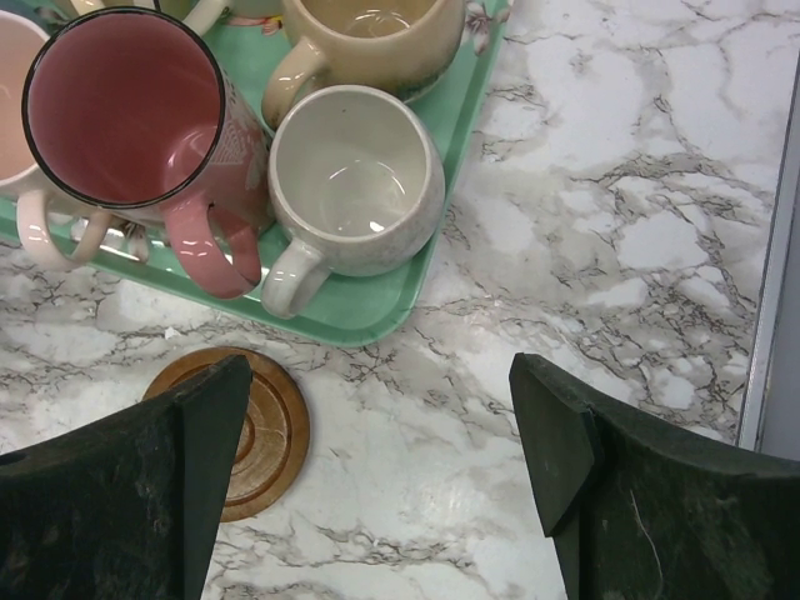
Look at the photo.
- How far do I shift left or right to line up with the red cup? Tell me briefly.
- For the red cup: 5.2 inches left.
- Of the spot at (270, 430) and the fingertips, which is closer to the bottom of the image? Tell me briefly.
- The spot at (270, 430) is nearer the bottom of the image than the fingertips.
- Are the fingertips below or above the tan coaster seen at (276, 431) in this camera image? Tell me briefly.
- The fingertips appear above the tan coaster seen at (276, 431) in the camera image.
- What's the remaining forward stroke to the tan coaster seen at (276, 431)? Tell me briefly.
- Still 2.1 inches.
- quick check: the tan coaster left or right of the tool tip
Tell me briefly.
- Going by the photo, left.
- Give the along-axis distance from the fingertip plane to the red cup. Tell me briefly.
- The red cup: 6.4 inches.
